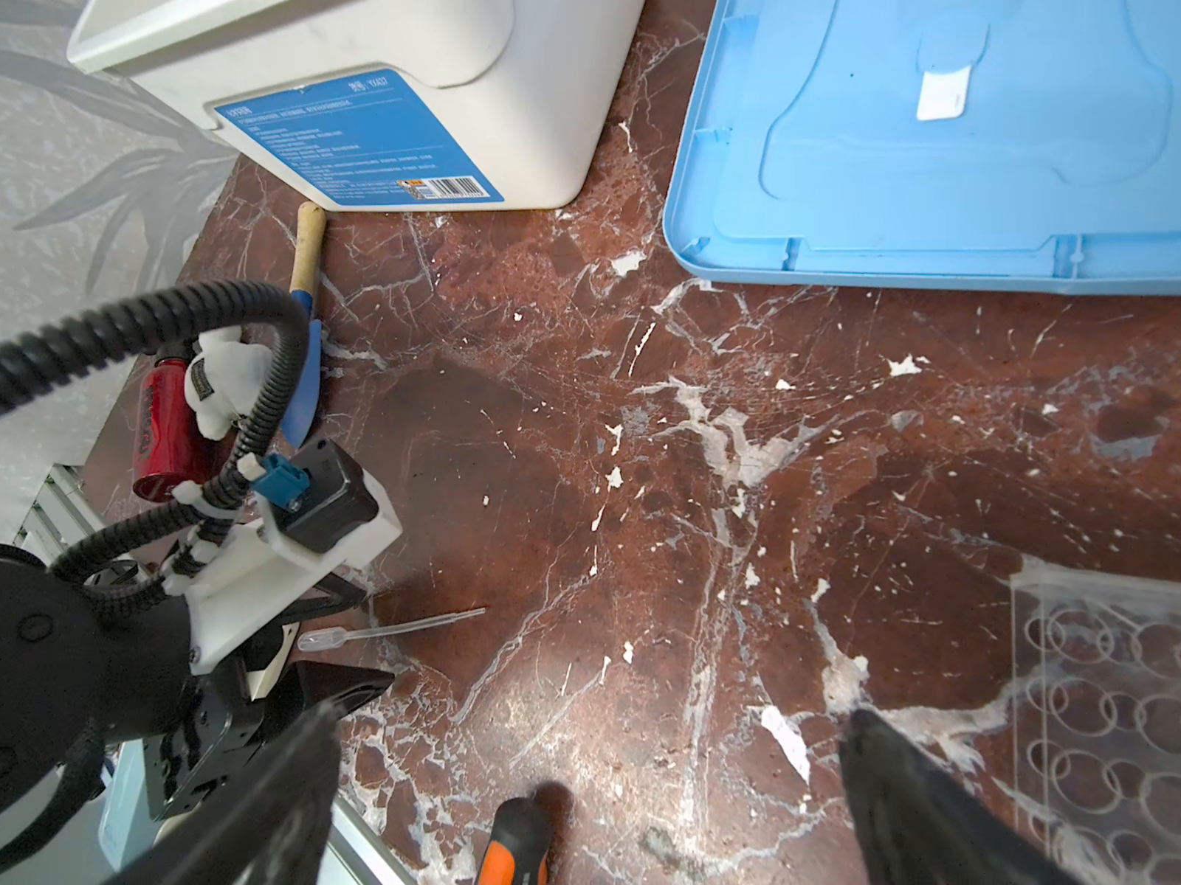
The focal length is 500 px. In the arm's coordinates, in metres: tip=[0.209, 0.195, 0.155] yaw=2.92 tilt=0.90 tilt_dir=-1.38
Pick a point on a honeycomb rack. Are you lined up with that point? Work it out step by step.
Honeycomb rack: at (1157, 705)
Spot straight below the gripper: (727, 672)
Error right in the picture ≈ 0.137 m
Error up in the picture ≈ -0.005 m
Picture right, in the arm's axes = (cos(yaw), sin(yaw)) = (cos(2.92), sin(2.92)) = (-0.976, 0.220)
Picture up, in the arm's axes = (-sin(yaw), cos(yaw)) = (-0.220, -0.976)
Move = error right * picture right + error up * picture up = 0.137 * (-0.976, 0.220) + (-0.005) * (-0.220, -0.976) = (-0.133, 0.035) m
Target = tip + move = (0.209, 0.195) + (-0.133, 0.035) = (0.076, 0.230) m
Length of the move = sqrt((-0.133)^2 + 0.035^2) = 0.138 m
Lined up (within 0.02 m)? 0.138 >= 0.02, so no
